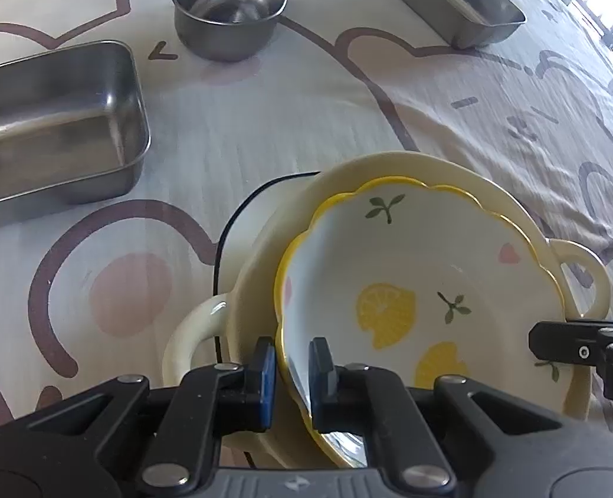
Checking point (x=250, y=177) against point (x=22, y=331), the one with less depth is point (x=22, y=331).
Checking point (x=160, y=365) against point (x=197, y=203), the one with less depth is point (x=160, y=365).
The range from the camera to point (x=278, y=164) is 0.270 m.
The picture puts point (x=182, y=33) at a depth of 0.280 m.
Going straight from point (x=250, y=177) to point (x=182, y=33) covers 0.125 m.
From the lens, point (x=222, y=29) is about 0.266 m away.
